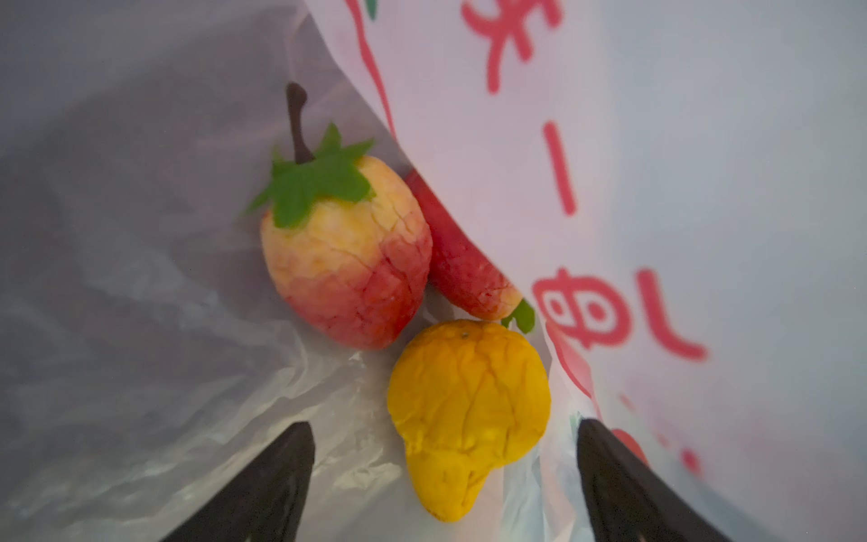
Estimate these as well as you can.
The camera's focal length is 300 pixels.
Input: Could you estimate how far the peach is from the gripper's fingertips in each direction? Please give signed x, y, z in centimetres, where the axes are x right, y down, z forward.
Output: (-2.6, -5.2, -0.4)
